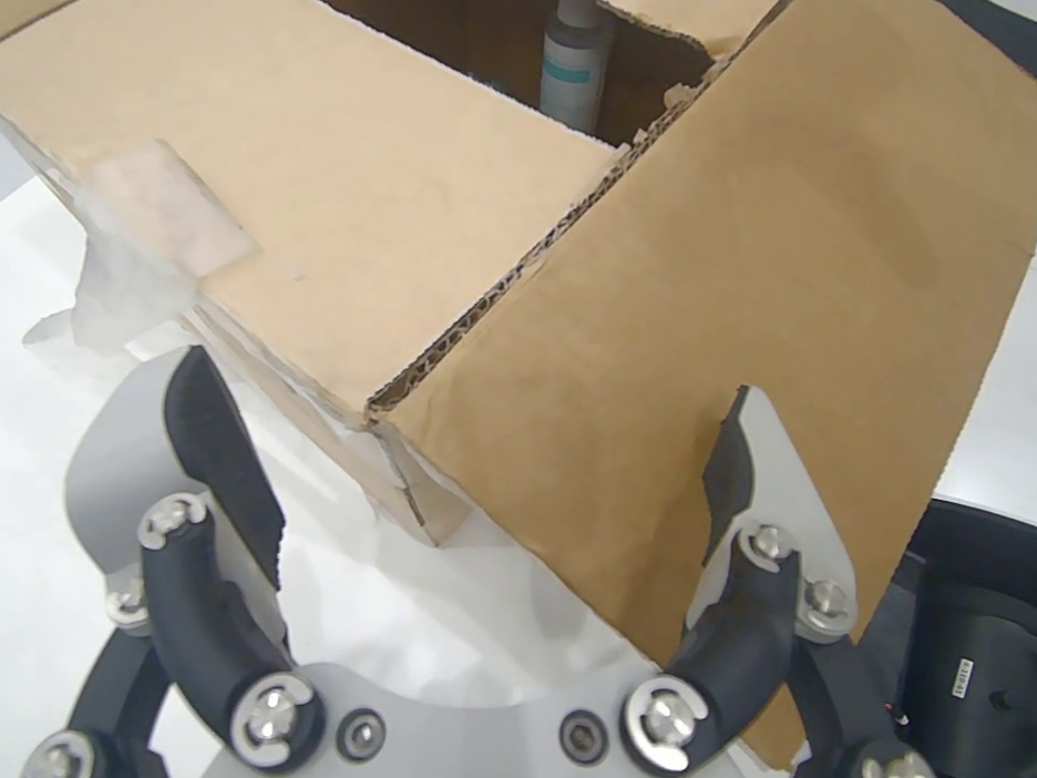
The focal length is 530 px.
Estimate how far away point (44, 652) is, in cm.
24.0
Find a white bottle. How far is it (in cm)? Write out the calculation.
Position in the image: (574, 68)
Opposite edges: (542, 58), (606, 69)
Apparent span = sqrt((606 - 542)^2 + (69 - 58)^2) = 65 px
Actual span ≈ 3.8 cm
Depth = focal length * actual span / apparent span = 530 * 3.8 / 65 = 31.0 cm
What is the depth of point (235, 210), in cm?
15.2
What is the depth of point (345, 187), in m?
0.158
